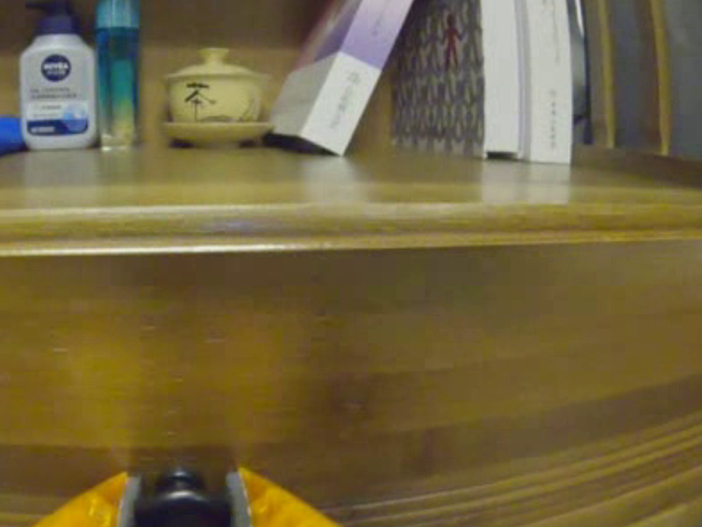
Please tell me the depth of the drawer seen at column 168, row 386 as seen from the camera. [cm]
Close to 13.7 cm.
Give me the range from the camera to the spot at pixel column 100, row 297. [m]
Looks like 0.127 m.
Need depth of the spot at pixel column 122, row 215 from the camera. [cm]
It's roughly 13.3 cm from the lens.
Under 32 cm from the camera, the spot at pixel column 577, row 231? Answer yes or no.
yes
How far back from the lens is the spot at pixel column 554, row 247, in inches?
The spot at pixel column 554, row 247 sits about 6.3 in away.
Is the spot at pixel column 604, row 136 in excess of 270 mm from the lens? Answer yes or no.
yes
